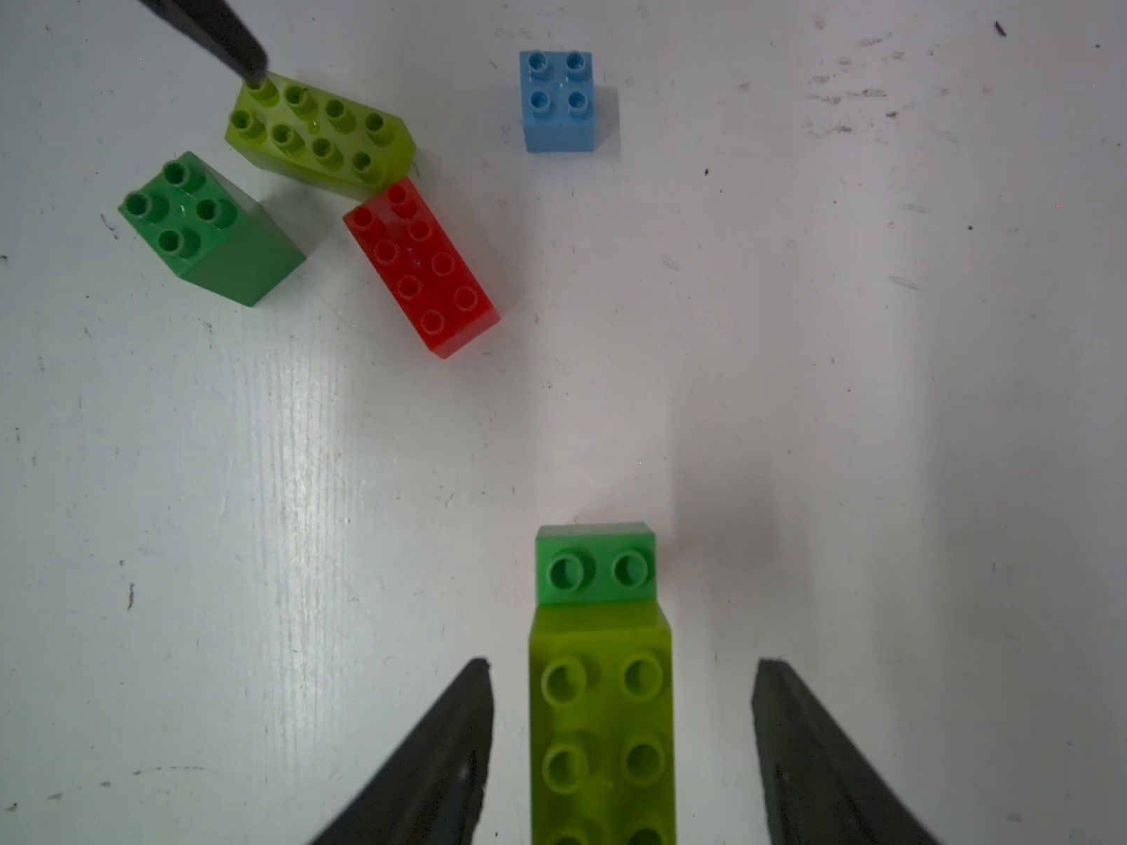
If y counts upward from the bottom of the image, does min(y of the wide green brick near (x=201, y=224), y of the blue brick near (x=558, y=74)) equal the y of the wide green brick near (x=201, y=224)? yes
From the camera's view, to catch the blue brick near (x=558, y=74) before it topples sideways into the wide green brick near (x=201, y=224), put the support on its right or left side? left
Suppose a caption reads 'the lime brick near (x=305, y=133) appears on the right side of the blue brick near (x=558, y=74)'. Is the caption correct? no
